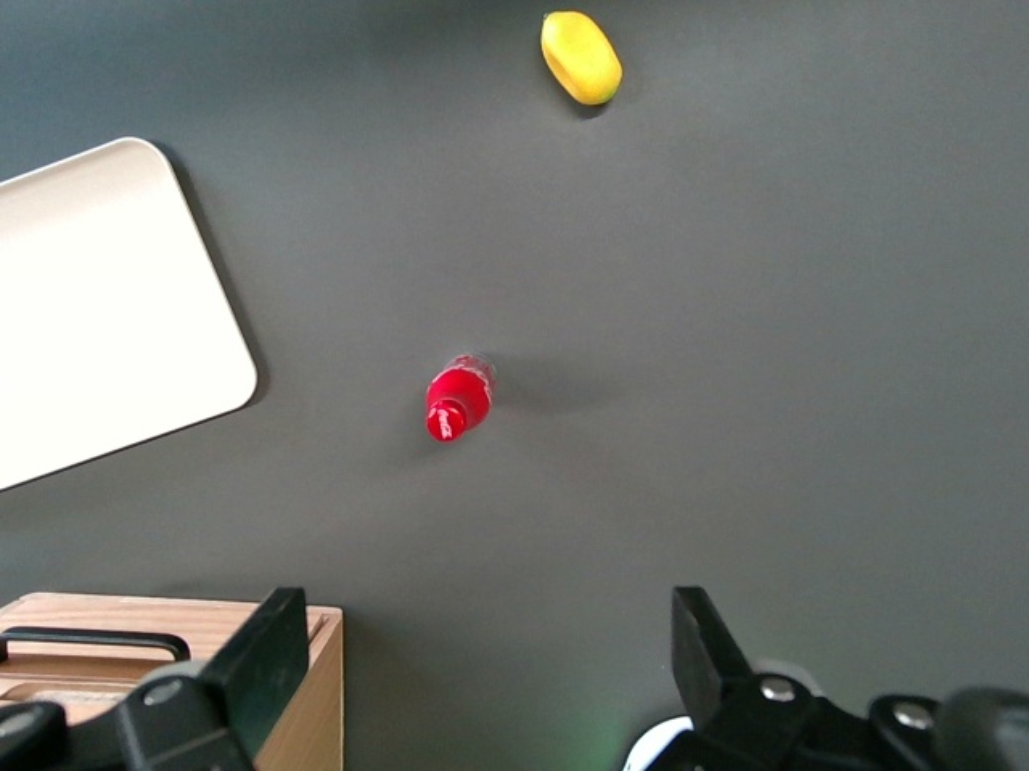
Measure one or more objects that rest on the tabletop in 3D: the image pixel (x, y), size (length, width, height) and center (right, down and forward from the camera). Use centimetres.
1. red bottle: [459, 399], [4.5, 4.4, 17.5], [-4.3, 0.4, 52.4] cm
2. yellow mango: [581, 57], [8.3, 5.3, 4.5], [5.6, -28.4, 54.1] cm

